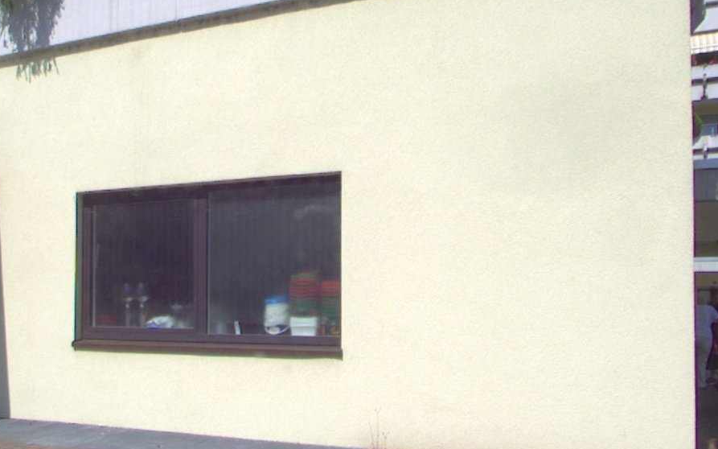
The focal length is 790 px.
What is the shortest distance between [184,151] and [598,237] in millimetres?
3763

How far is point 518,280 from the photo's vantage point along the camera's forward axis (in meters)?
6.46

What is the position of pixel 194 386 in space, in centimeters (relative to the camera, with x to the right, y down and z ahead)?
(-156, 148, 732)

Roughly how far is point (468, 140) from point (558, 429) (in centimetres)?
228

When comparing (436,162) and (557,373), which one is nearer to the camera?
(557,373)

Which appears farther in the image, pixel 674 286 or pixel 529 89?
pixel 529 89

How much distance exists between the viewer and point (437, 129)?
6.75 meters

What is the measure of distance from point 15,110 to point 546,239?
5684mm

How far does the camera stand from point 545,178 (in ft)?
21.2

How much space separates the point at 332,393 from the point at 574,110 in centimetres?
292

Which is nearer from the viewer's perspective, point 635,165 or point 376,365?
point 635,165

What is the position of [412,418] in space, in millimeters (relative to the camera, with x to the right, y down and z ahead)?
(429, 1540, 6594)

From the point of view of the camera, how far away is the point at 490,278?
21.4ft

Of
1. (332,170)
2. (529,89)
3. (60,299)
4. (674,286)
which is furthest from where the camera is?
(60,299)

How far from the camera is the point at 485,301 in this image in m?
6.53

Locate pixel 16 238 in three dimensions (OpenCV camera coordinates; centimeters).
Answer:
(-373, 14, 818)

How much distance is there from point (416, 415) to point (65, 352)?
3744 mm

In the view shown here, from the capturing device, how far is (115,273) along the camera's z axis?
962cm

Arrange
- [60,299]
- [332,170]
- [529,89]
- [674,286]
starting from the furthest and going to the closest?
1. [60,299]
2. [332,170]
3. [529,89]
4. [674,286]

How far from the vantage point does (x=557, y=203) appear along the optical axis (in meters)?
6.43

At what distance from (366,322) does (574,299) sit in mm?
1649

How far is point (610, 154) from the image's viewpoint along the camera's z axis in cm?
633

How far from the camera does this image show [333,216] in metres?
7.09
